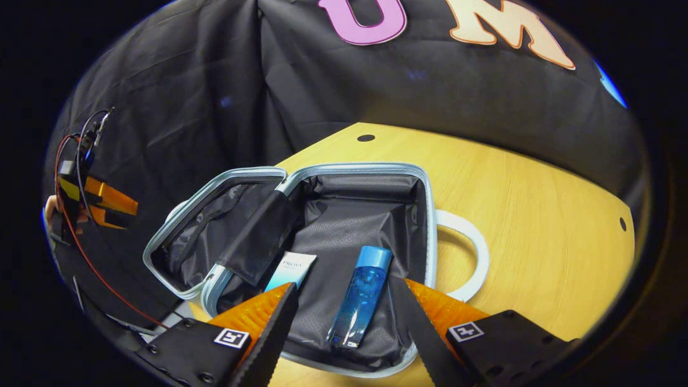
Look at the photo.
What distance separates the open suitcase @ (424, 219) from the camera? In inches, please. 9.0
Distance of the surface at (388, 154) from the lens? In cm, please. 50.6
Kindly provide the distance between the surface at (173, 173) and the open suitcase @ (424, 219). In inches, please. 42.6
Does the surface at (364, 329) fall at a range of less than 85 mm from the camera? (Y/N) N
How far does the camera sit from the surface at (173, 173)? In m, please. 0.741
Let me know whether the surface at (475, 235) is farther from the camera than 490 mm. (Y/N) N
